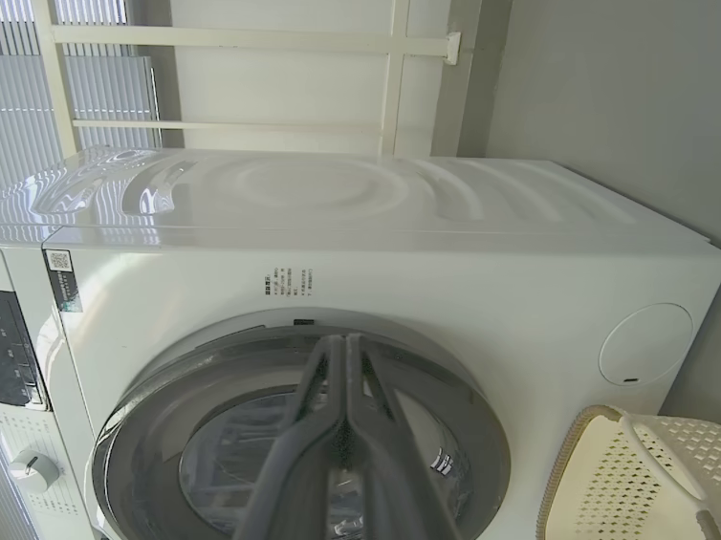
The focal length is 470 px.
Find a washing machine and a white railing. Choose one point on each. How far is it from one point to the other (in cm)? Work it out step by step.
Washing machine: at (150, 277), depth ≈ 42.9 cm
White railing: at (392, 43), depth ≈ 99.2 cm
Difference in the image plane ≈ 58.0 cm
Depth difference = 99.2 - 42.9 = 56.3 cm
Total distance = sqrt(difference in the image plane^2 + depth difference^2) = sqrt(58.0^2 + 56.3^2) = 80.8 cm
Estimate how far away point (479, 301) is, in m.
0.45
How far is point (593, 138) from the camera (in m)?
0.72
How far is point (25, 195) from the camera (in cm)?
52.5
